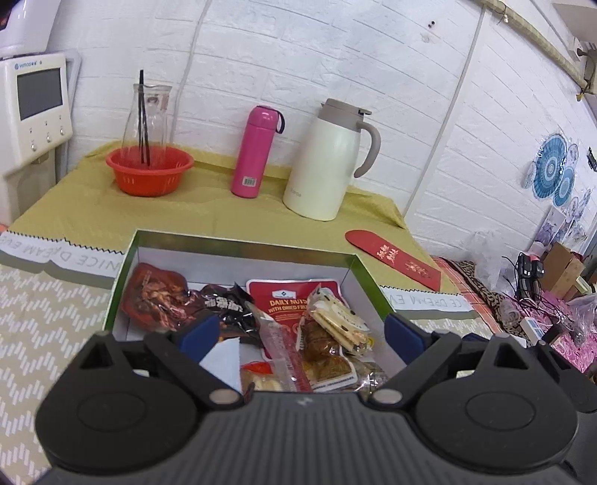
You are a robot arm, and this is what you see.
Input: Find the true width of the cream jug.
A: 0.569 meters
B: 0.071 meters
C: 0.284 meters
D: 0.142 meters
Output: D
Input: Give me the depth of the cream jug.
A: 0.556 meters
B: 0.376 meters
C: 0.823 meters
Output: A
